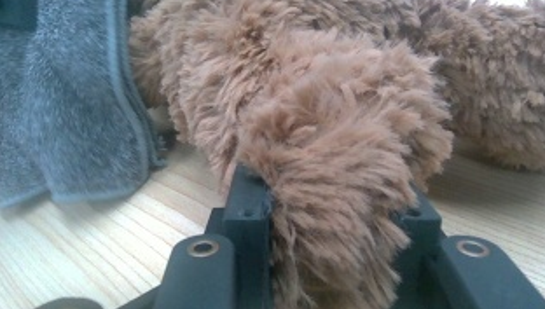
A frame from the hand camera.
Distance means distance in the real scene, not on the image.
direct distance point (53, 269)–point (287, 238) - 7.4 inches
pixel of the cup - Not in this picture
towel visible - 1
